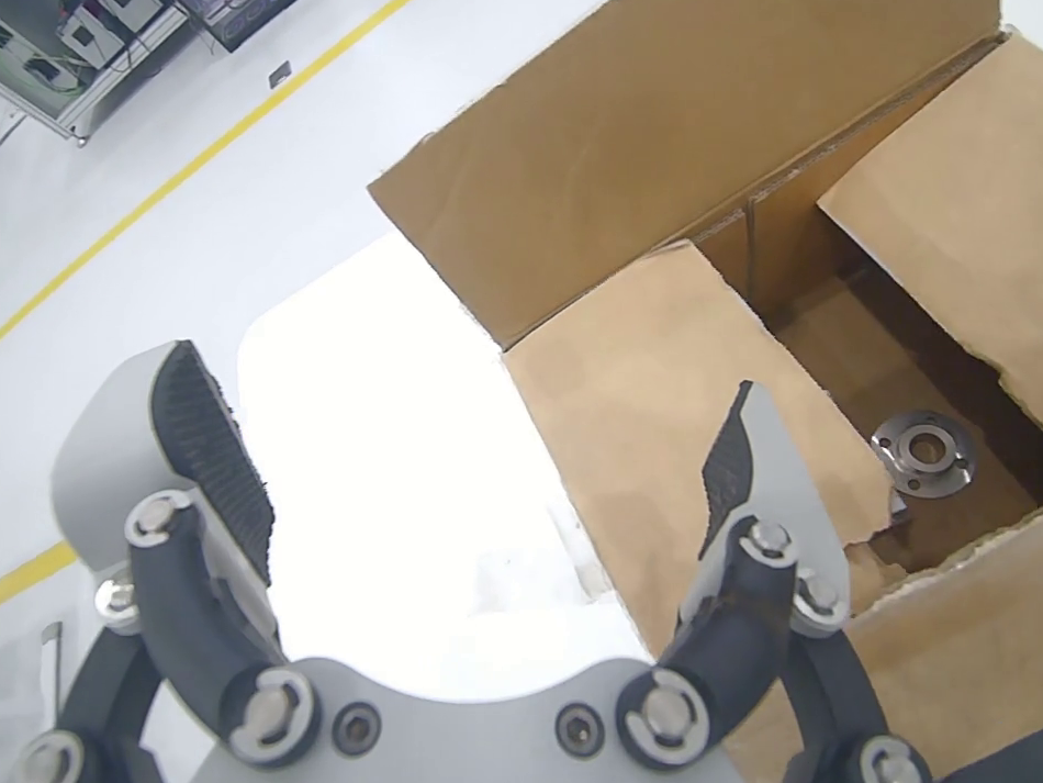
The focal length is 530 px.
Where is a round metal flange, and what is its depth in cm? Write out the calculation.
Position in the image: (921, 457)
Edge pixels: (907, 414), (950, 495)
Size in pixels = √((950 − 907)² + (495 − 414)²) = 92 px
Physical size ≈ 5.5 cm
Depth = focal length × physical size / size in pixels = 530 × 5.5 / 92 = 31.7 cm
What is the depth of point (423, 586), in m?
0.449
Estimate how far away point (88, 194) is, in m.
2.628
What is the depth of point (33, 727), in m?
1.460
